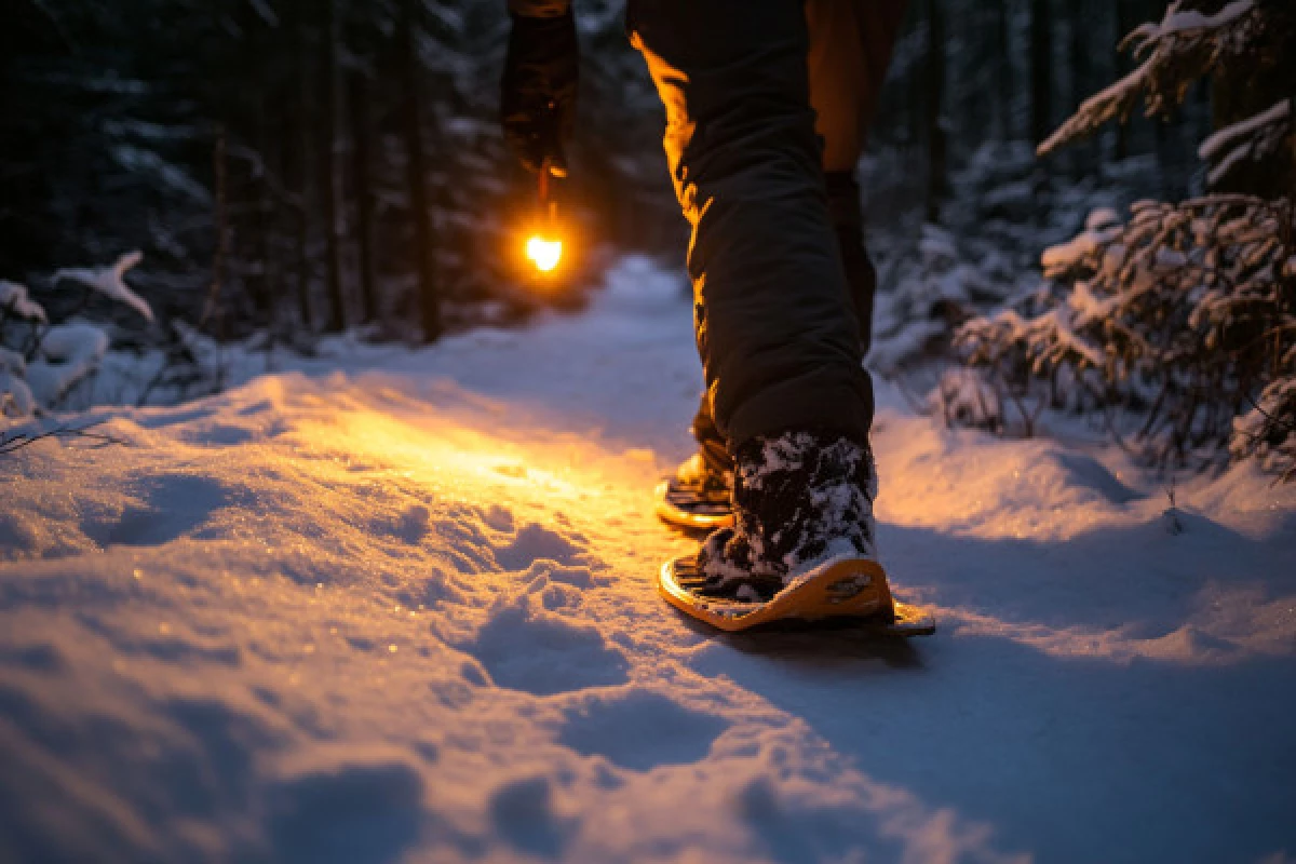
(1) Depth estimate for the winter boot at pixel x=791, y=514, please. Report lengths in inches. A rough figure will do. Reply in plain English.
Solution: The winter boot at pixel x=791, y=514 sits about 28 inches away.
(2) how far away is the black glove at pixel x=540, y=90 from the camera in this shot
Report lengths in inches. A rough figure will do. Reply in plain English.
Solution: About 41 inches.
